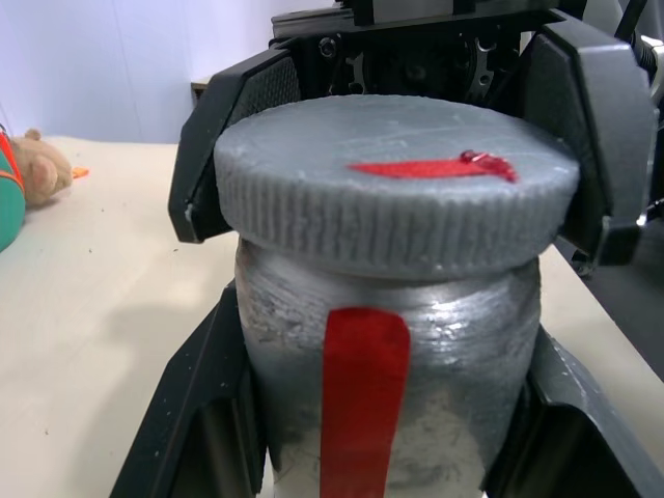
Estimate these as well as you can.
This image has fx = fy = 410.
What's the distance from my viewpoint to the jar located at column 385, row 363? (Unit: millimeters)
54 millimetres

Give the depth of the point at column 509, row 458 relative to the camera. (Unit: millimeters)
65 millimetres

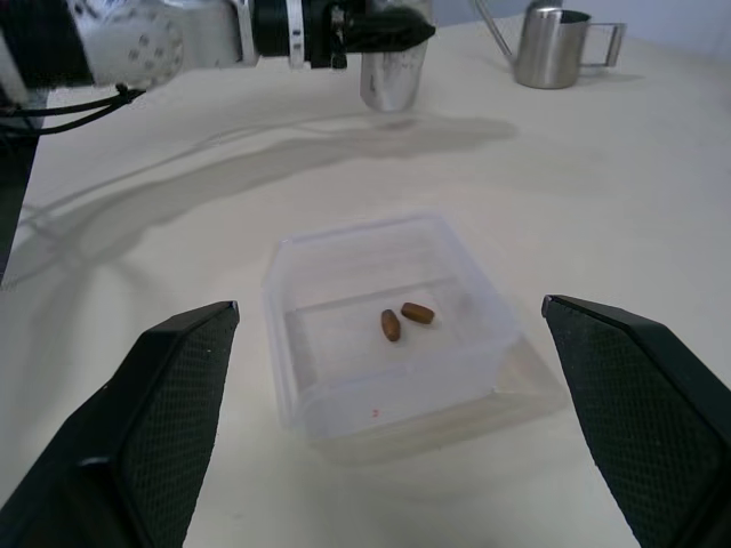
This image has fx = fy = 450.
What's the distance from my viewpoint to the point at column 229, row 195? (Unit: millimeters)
385 millimetres

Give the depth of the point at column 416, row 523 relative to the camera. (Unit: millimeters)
186 millimetres

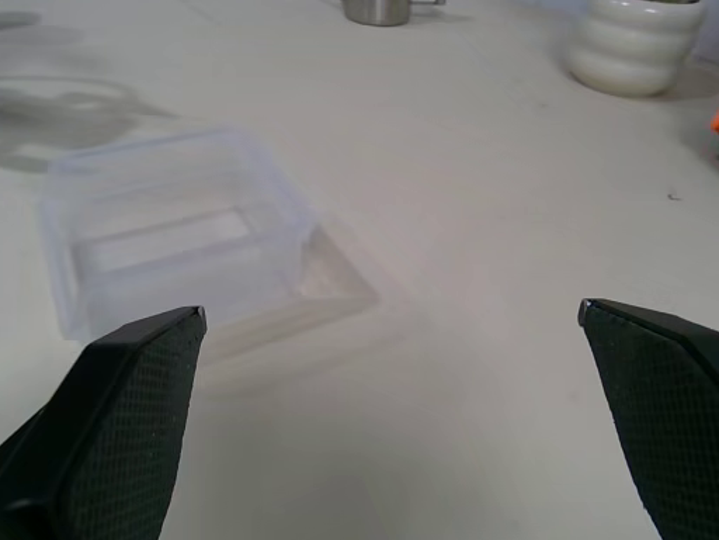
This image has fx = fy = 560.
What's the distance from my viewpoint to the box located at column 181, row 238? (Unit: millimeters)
303 millimetres

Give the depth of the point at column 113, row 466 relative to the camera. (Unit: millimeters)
64 millimetres

